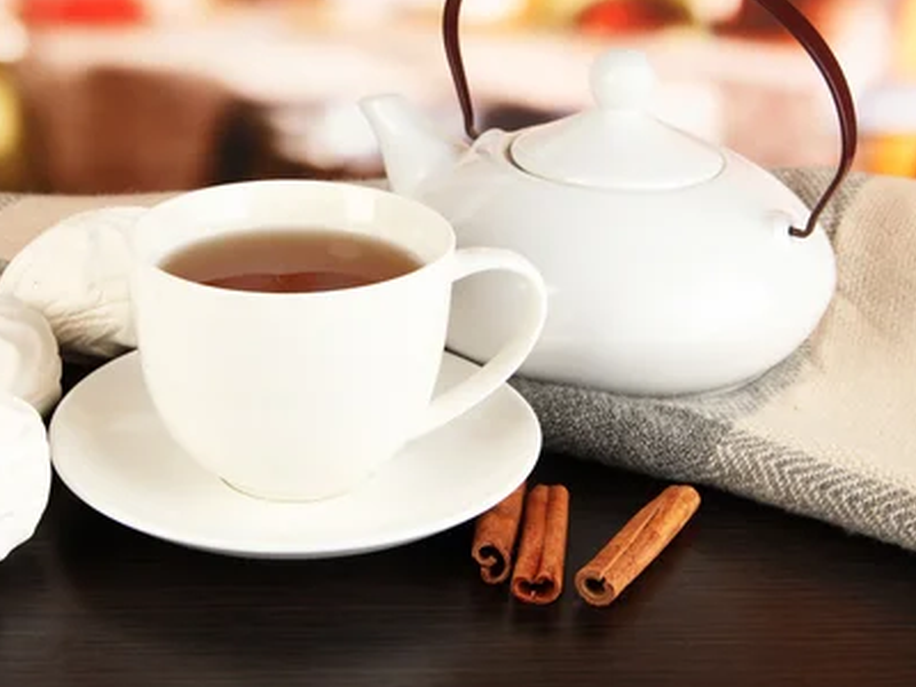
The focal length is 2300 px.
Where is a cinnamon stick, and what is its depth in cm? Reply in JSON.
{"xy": [635, 546], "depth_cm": 68.0}
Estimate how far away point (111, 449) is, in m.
0.706
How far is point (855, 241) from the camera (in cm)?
91.2
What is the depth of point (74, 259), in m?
0.783
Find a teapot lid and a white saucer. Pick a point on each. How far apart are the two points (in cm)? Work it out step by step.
Teapot lid: at (617, 136), depth ~ 76.3 cm
White saucer: at (257, 527), depth ~ 66.4 cm
Offset across the image ~ 16.5 cm
Depth offset = 76.3 - 66.4 = 9.9 cm
Total distance = sqrt(offset across the image**2 + depth offset**2) = sqrt(16.5**2 + 9.9**2) = 19.2 cm
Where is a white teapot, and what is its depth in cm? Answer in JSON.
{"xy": [628, 216], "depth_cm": 74.4}
